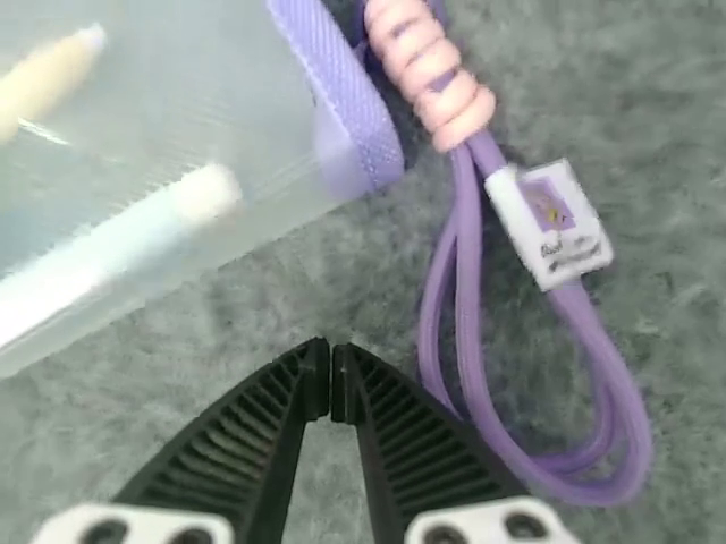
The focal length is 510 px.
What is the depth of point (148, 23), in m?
0.139
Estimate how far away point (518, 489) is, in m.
0.086
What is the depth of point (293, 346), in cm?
13.4
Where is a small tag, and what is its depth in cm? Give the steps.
Location: (553, 226)
Opposite edges: (525, 171), (579, 276)
Apparent span = sqrt((579 - 525)^2 + (276 - 171)^2) = 118 px
Actual span: about 2.9 cm
Distance = focal length * actual span / apparent span = 510 * 2.9 / 118 = 12.5 cm
